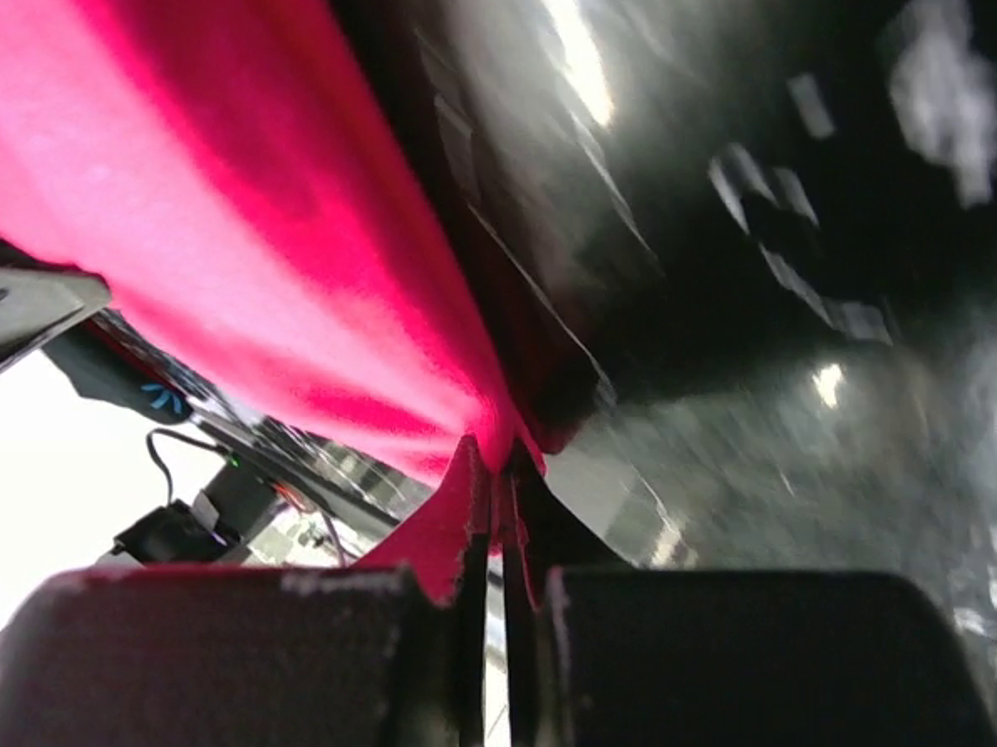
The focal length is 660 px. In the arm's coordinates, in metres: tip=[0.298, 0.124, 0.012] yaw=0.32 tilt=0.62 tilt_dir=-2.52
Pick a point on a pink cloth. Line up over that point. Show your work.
Pink cloth: pixel (180, 138)
Where the gripper would land: (514, 425)
Gap right in the picture ≈ -0.055 m
Gap up in the picture ≈ 0.068 m
Picture right, in the arm's axes = (cos(yaw), sin(yaw)) = (cos(0.32), sin(0.32)) = (0.949, 0.315)
Picture up, in the arm's axes = (-sin(yaw), cos(yaw)) = (-0.315, 0.949)
Move = gap right × picture right + gap up × picture up = -0.055 × (0.949, 0.315) + 0.068 × (-0.315, 0.949) = (-0.074, 0.047) m
Goal = tip + move = (0.298, 0.124) + (-0.074, 0.047) = (0.224, 0.171) m
Length of the move = √((-0.074)² + 0.047²) = 0.088 m
Lined up before the move (within 0.02 m)? 0.088 ≥ 0.02, so no
